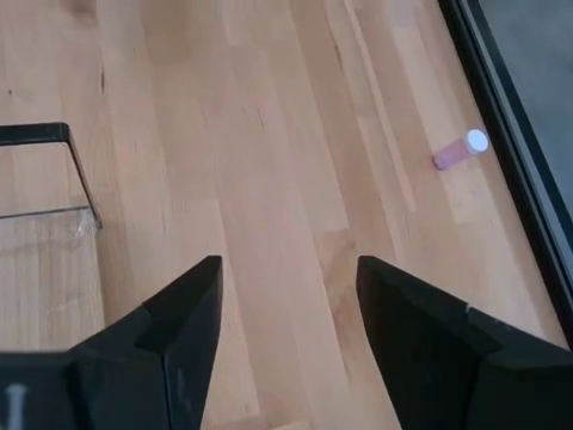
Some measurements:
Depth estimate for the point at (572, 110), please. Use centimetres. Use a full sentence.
The z-distance from the camera to the point at (572, 110) is 195.8 centimetres.
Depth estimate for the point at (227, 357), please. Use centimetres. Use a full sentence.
The z-distance from the camera to the point at (227, 357) is 36.0 centimetres.
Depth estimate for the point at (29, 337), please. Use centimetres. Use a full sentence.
The z-distance from the camera to the point at (29, 337) is 27.2 centimetres.
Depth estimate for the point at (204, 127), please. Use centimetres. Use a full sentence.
The z-distance from the camera to the point at (204, 127) is 41.5 centimetres.
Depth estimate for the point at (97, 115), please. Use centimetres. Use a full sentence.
The z-distance from the camera to the point at (97, 115) is 37.8 centimetres.
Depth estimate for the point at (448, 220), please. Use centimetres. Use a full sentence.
The z-distance from the camera to the point at (448, 220) is 48.9 centimetres.
